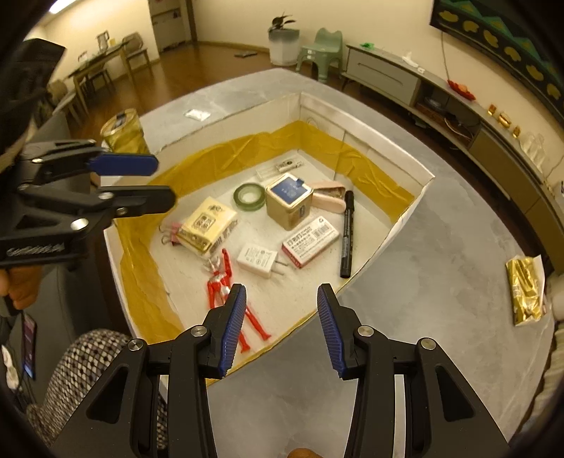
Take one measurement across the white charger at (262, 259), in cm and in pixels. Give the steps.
Actual size ≈ 3.1 cm
Edge pixels: (257, 274), (267, 249)
Size in the image = √((267 − 257)² + (274 − 249)²) = 27 px
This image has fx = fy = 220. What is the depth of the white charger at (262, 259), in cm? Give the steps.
Distance = focal length × actual size / size in the image = 220 × 3.1 / 27 = 25.3 cm
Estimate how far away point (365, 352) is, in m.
0.068
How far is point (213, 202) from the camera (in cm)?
28.5
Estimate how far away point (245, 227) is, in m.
0.296
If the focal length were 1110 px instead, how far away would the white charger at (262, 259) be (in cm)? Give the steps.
Distance = focal length × actual size / size in the image = 1110 × 3.1 / 27 = 127.4 cm
